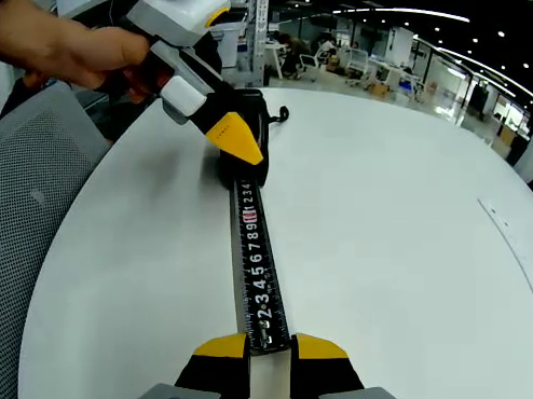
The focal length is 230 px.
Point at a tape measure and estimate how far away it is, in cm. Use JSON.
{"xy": [262, 303], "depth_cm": 12.4}
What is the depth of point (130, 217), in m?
0.192
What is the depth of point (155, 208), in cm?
20.1
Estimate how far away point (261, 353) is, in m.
0.113
